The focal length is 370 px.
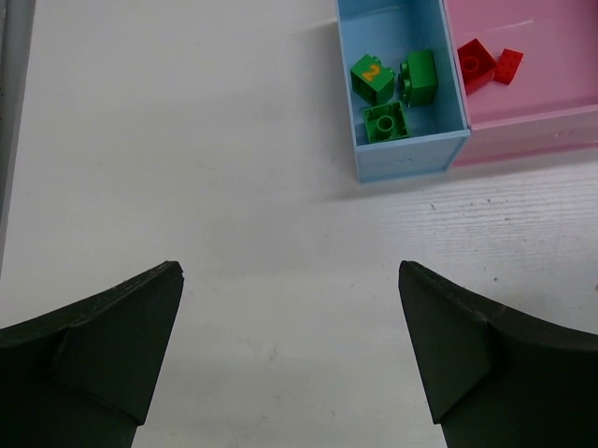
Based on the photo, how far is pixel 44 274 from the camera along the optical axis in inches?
13.96

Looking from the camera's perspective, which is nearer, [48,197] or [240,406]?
[240,406]

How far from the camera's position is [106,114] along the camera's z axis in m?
0.376

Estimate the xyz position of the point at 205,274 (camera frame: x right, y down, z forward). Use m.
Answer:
(-0.086, 0.041, 0.324)

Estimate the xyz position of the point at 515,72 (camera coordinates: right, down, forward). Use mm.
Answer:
(174, -128, 295)

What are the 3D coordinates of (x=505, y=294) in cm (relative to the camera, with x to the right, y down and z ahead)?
(15.7, 5.0, 27.8)

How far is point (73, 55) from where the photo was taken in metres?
0.399

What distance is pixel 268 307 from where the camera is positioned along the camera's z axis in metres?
0.309

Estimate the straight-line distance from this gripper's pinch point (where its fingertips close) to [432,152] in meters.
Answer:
0.161

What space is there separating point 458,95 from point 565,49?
0.140m

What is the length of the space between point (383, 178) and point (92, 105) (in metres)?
0.312

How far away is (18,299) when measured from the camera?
355 millimetres

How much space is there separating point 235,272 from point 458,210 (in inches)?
7.61

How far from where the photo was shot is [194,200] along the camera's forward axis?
340 mm

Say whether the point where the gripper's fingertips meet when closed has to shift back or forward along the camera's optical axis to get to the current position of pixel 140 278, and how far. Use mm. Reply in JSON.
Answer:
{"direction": "back", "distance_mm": 27}

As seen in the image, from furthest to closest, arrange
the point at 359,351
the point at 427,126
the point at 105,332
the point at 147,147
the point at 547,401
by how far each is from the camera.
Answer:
the point at 147,147, the point at 427,126, the point at 359,351, the point at 105,332, the point at 547,401

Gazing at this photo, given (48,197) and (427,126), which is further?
(48,197)

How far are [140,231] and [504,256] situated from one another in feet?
1.038

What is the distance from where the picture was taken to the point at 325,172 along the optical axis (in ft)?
1.055

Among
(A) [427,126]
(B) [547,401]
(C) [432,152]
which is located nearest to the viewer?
(B) [547,401]

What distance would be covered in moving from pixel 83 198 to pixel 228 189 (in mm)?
153

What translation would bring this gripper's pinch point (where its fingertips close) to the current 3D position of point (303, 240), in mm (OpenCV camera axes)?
(7, -7, 165)

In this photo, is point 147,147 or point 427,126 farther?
point 147,147

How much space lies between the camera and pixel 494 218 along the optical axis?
0.289 m

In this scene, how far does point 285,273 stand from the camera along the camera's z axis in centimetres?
31.2

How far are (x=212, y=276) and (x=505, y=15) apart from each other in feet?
1.124

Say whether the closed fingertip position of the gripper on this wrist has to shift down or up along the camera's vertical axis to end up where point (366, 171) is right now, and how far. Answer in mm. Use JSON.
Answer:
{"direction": "up", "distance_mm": 61}
